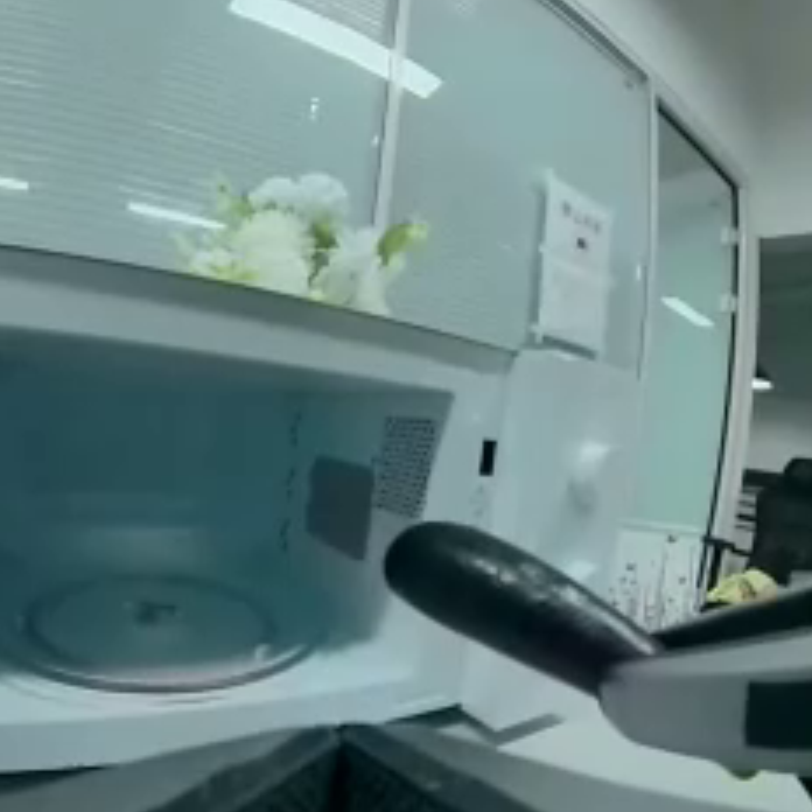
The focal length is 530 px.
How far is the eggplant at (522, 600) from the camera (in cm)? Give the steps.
Real size ≈ 3.6 cm
Endpoints: (498, 650), (542, 562)
Size in the image = √((542 − 498)² + (650 − 562)²) = 98 px
Depth = focal length × real size / size in the image = 530 × 3.6 / 98 = 19.5 cm
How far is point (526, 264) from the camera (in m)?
1.26
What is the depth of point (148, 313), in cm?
21.7
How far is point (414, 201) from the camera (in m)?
1.07
